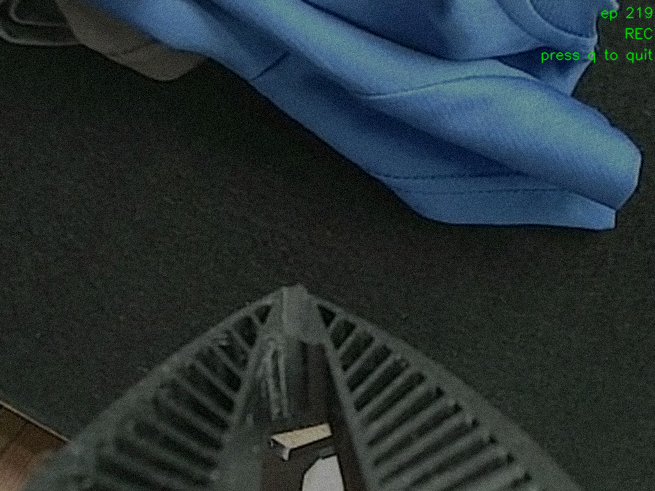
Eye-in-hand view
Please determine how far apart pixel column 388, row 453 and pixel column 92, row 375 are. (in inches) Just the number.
8.9
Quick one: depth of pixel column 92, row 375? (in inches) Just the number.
11.9
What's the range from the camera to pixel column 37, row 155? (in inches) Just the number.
11.0
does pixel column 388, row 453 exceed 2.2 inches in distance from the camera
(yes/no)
Yes
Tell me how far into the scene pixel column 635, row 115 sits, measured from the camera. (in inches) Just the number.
9.2
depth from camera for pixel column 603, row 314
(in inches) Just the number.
10.0
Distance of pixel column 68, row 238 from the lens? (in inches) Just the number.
11.3
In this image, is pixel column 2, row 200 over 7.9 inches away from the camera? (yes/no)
Yes
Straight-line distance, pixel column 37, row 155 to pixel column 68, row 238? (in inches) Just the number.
1.2
